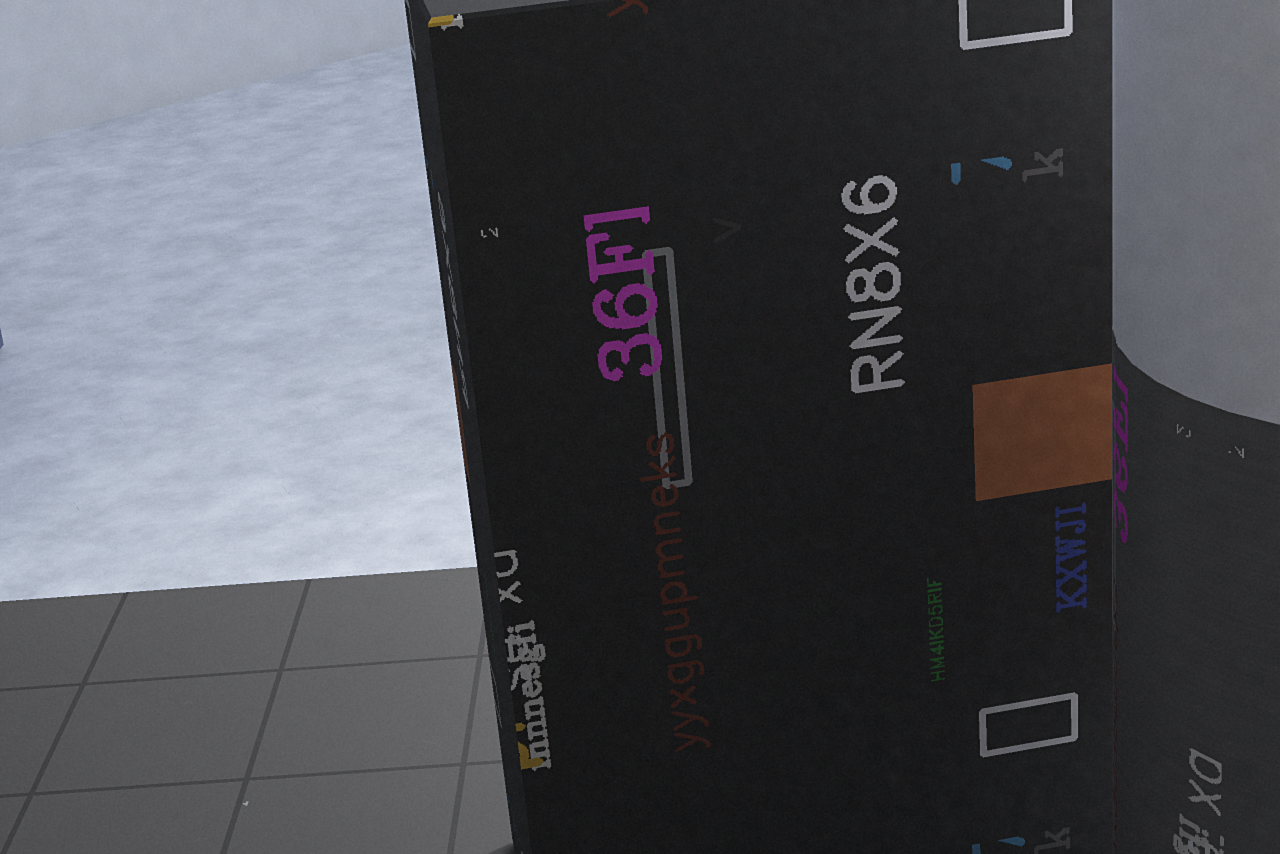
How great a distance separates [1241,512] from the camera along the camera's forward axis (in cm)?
32.0

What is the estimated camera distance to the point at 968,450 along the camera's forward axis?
1.400 ft

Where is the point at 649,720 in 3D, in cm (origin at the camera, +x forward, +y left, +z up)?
(43.6, -0.2, -5.8)

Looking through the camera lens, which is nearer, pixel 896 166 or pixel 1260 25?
pixel 1260 25

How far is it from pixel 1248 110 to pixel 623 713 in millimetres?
190

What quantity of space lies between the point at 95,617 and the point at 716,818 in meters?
0.249

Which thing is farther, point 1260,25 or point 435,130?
point 435,130

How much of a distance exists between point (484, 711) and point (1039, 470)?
0.186 m

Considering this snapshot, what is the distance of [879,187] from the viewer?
40.3 cm

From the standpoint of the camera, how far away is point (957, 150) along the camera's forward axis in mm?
403

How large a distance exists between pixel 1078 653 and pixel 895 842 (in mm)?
55

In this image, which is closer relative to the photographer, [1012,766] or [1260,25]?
[1260,25]

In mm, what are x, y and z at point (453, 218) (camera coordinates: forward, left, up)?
(390, 33, 37)

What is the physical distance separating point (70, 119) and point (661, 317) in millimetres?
3435

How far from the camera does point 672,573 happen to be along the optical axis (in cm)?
42.5

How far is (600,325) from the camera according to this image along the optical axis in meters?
0.403

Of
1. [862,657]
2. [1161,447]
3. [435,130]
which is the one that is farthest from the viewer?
[862,657]

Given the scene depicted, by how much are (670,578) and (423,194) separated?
278.5 cm

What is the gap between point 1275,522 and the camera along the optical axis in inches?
12.44

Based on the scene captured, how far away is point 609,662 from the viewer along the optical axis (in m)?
0.430

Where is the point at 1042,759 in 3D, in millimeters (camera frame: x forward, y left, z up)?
(457, -83, -69)

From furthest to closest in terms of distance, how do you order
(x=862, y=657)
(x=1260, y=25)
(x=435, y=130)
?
(x=862, y=657) > (x=435, y=130) > (x=1260, y=25)

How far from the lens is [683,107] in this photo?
390mm
